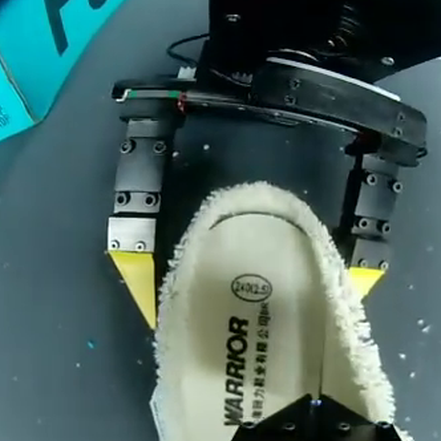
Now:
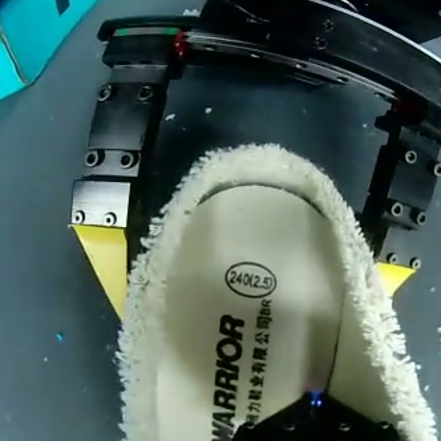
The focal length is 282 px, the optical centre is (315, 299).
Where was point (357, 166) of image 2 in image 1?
[334, 185]
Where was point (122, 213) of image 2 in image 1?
[150, 241]
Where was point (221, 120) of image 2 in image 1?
[217, 154]
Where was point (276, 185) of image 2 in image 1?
[267, 212]
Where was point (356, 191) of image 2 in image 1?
[334, 206]
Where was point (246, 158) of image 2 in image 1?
[241, 194]
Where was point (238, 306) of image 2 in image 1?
[242, 309]
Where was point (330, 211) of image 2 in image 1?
[308, 230]
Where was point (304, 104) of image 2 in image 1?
[287, 134]
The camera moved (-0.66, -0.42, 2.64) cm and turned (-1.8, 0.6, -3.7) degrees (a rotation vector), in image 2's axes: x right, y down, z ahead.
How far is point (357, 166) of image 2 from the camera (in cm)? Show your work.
In image 1: (334, 185)
Lens distortion: too large to triangulate
Estimated depth ≈ 13.8 cm
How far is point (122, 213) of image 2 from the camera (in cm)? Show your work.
In image 1: (150, 241)
Lens distortion: too large to triangulate
Estimated depth ≈ 6.2 cm
